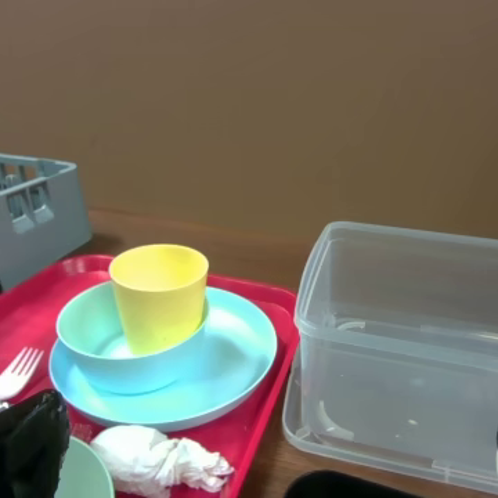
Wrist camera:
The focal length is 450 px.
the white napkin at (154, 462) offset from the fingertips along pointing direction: 0.115 m
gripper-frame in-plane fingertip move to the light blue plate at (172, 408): 0.084 m left / 0.177 m down
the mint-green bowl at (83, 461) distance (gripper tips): 0.201 m
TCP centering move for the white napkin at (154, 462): 0.077 m left / 0.154 m down
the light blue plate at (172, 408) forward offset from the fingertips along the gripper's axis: 0.181 m
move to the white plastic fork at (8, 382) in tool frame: 0.214 m left / 0.168 m down / 0.197 m forward
